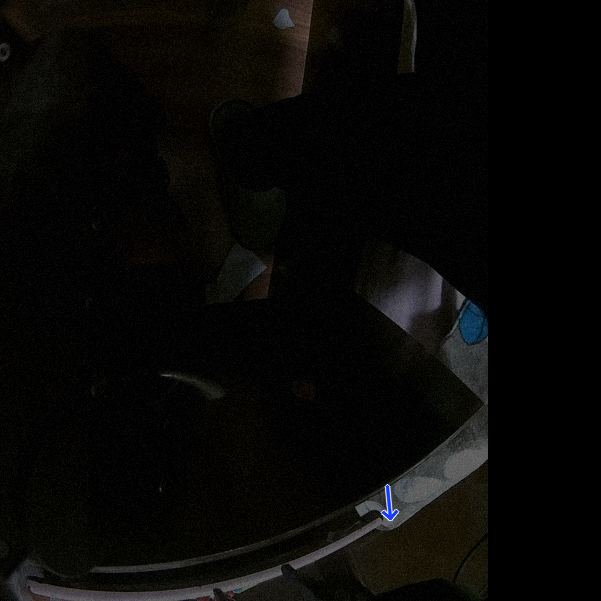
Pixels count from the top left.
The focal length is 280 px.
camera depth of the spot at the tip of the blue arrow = 308 mm.
